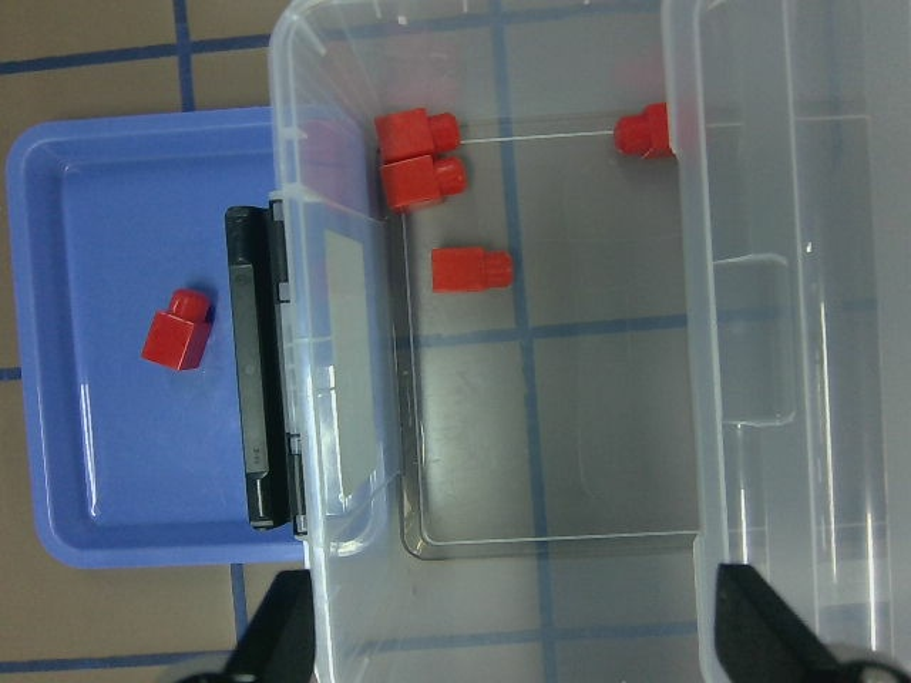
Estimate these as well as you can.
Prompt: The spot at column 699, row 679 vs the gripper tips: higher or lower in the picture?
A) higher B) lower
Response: B

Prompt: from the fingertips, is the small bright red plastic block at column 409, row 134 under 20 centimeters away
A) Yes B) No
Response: B

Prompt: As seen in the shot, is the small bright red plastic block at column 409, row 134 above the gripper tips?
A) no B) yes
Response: B

